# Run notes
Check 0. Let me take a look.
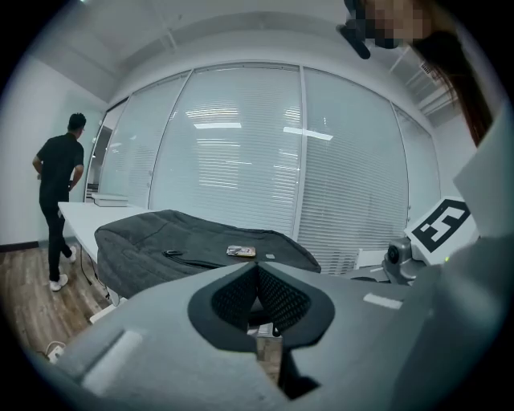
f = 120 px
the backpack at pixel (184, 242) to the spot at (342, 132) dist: 118 cm
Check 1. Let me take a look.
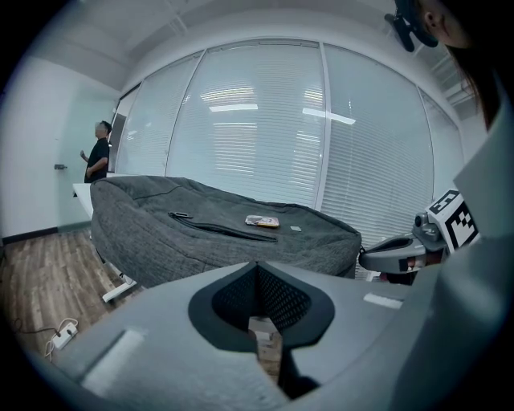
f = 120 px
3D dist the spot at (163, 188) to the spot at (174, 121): 105 cm
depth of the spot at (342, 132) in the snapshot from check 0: 76 cm
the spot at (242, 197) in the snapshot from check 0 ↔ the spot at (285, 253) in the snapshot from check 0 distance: 54 cm
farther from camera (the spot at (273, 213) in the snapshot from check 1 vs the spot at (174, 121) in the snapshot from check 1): the spot at (174, 121) in the snapshot from check 1
